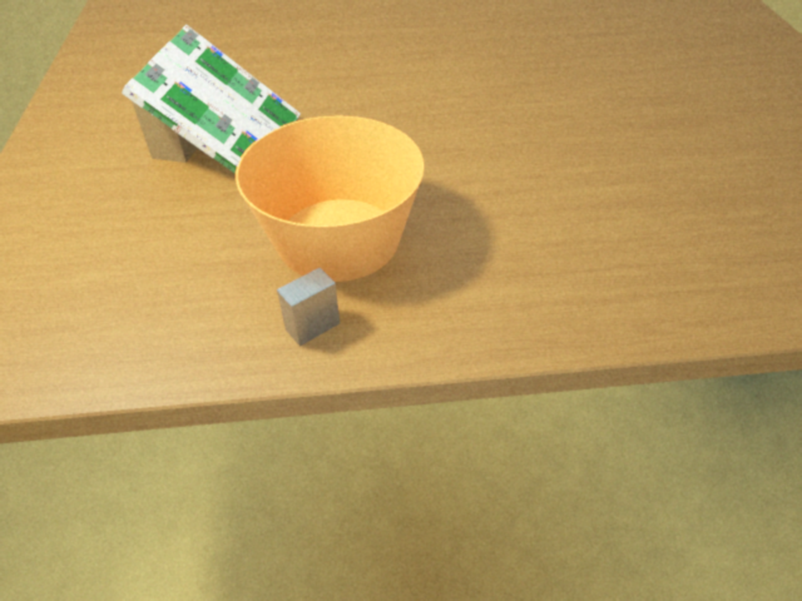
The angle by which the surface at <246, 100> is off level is 39°.
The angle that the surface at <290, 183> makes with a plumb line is 15°.
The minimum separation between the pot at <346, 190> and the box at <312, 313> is 1.9 centimetres.
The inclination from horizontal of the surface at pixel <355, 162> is 75°.
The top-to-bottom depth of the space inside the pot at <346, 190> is 8.2 centimetres.
